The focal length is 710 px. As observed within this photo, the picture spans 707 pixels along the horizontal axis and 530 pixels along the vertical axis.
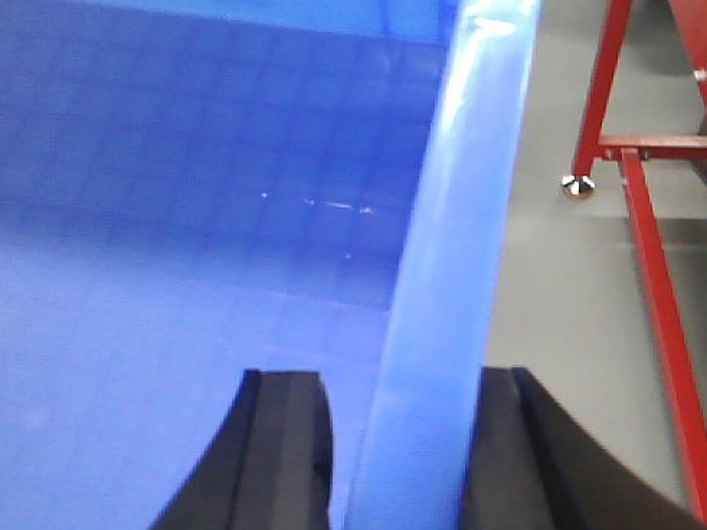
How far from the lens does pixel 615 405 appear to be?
1306mm

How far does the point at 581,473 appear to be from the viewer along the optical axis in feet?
0.267

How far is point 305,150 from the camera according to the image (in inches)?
12.41

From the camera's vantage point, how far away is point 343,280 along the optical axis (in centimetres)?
28.6

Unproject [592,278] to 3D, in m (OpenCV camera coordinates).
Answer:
(0.492, 0.028, 1.453)

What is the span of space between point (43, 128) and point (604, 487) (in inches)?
12.68

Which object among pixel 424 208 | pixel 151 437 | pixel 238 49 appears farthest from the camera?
pixel 238 49

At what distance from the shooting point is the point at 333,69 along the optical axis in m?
0.318

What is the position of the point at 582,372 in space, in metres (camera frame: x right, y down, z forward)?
(0.432, 0.202, 1.346)

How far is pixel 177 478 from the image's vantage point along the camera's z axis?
0.842ft

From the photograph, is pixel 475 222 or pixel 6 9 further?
pixel 6 9

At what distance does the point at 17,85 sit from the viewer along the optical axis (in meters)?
0.341

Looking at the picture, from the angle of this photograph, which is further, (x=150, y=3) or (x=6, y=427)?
(x=150, y=3)

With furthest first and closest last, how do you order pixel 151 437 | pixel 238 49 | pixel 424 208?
pixel 238 49 → pixel 151 437 → pixel 424 208

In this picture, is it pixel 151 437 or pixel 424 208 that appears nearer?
pixel 424 208

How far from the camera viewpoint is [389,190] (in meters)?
0.297

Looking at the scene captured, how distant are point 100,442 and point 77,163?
0.131 meters

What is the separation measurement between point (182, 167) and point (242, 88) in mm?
46

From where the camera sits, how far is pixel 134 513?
249 mm

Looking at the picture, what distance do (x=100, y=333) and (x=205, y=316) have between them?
0.132 feet

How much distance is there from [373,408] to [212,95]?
0.249 metres

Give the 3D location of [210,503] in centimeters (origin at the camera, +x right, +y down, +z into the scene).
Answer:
(-1.5, 2.6, 7.9)

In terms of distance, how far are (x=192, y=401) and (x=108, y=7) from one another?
20.1 centimetres
